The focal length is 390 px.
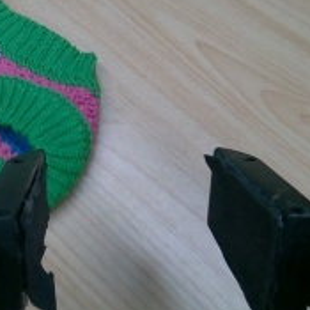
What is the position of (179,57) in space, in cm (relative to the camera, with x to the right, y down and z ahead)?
(1.1, -4.6, 18.4)

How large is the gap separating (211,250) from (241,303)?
2.0 centimetres

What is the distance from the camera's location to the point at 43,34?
6.75 inches

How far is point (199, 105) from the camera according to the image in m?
0.173

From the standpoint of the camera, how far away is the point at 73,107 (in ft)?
0.509

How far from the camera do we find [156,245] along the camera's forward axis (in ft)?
0.465

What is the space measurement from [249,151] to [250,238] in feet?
0.285

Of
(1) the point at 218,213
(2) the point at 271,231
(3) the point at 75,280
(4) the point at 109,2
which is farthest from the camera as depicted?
(4) the point at 109,2

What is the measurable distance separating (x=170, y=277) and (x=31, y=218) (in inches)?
3.00

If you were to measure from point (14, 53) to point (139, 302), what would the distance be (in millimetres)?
114

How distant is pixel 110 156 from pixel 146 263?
4.4cm

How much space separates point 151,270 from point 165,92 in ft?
0.253

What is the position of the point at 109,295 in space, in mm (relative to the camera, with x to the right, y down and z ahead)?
(-16, 48, 131)

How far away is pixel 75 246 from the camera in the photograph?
0.447 ft

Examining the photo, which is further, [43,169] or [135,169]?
[135,169]

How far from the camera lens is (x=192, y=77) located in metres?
0.179

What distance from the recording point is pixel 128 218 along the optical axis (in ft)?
0.474

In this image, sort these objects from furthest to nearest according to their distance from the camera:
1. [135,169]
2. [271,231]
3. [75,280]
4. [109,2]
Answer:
[109,2], [135,169], [75,280], [271,231]

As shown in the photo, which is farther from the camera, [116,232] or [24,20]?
[24,20]

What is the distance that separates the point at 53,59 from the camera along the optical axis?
0.546 feet

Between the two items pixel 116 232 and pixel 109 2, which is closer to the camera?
pixel 116 232

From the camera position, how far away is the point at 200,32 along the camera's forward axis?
19.3 centimetres

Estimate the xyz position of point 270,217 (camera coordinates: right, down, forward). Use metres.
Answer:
(0.021, 0.011, 0.075)
